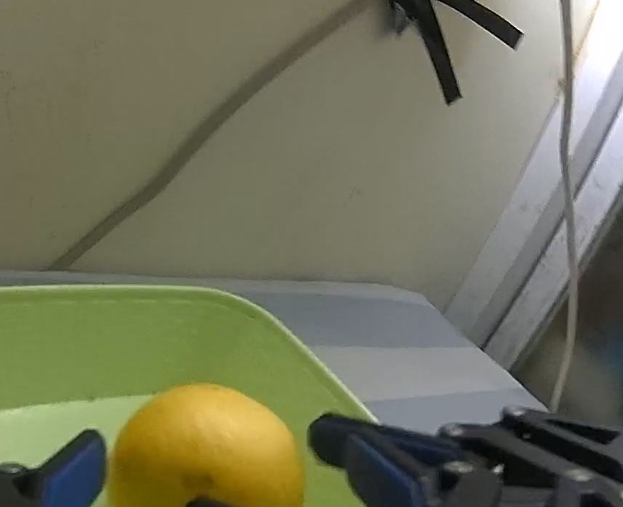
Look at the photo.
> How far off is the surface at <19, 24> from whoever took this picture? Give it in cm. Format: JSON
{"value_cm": 24.2}
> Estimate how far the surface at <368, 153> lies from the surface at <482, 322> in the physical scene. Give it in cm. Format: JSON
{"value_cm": 26.9}
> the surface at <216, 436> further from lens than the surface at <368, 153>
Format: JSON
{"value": false}
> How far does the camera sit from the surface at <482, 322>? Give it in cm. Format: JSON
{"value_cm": 58.8}
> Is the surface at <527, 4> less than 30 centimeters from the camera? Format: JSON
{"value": false}
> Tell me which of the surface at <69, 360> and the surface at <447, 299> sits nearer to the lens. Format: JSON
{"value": "surface at <69, 360>"}
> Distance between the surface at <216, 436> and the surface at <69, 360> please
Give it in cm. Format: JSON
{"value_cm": 10.5}
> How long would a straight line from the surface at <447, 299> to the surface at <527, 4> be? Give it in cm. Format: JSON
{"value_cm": 32.6}
